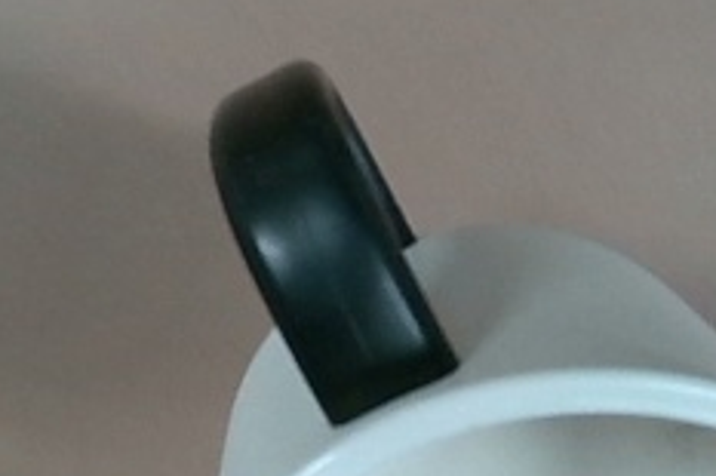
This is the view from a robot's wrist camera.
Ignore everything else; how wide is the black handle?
0.017 m
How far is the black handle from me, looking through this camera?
0.121 m
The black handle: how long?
0.036 m
